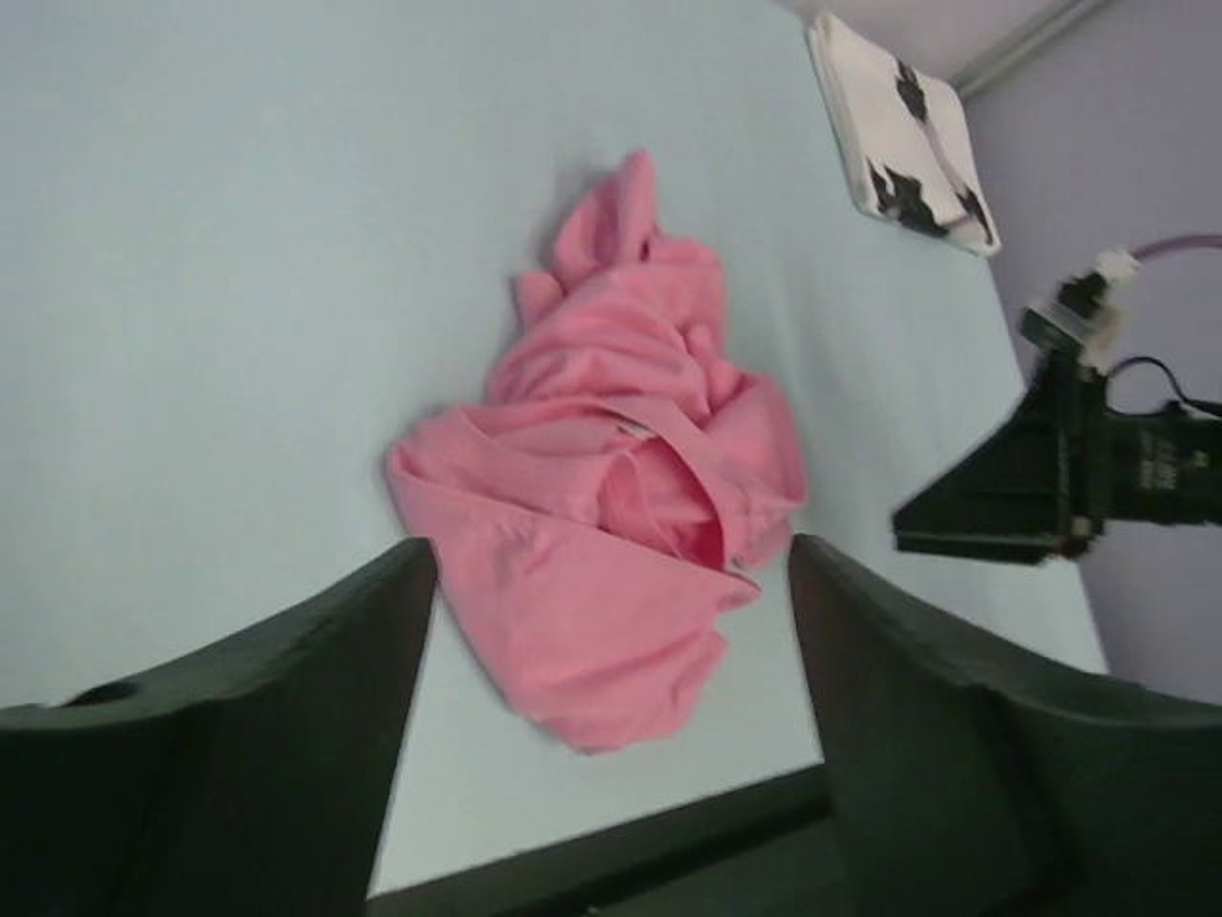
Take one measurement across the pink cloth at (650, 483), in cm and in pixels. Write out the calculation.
Actual size ≈ 21.0 cm
Opposite edges: (495, 367), (756, 563)
Apparent size = √((756 − 495)² + (563 − 367)²) = 326 px
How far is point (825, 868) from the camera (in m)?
0.454
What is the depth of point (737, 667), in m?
0.462
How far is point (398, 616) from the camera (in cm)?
12.2
